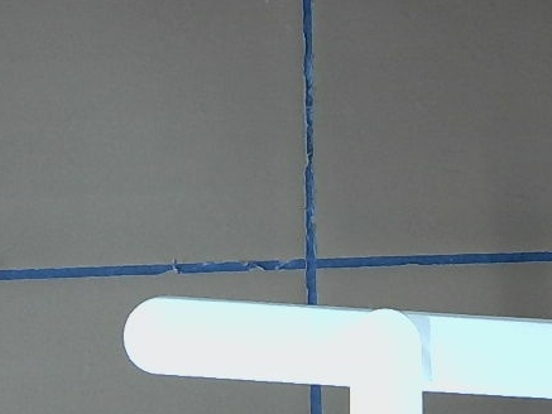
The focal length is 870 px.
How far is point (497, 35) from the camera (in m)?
0.954
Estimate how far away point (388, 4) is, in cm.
96.1
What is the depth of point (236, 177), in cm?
87.1
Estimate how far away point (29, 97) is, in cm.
89.0
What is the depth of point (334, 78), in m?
0.919
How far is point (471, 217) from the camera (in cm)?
86.4
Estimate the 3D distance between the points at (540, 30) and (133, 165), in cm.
45.7
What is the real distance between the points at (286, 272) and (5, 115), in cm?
33.1
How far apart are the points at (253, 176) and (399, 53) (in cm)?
20.8
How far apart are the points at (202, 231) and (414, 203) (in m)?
0.209
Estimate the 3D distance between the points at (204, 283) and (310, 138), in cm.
18.1
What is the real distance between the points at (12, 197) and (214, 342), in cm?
47.1
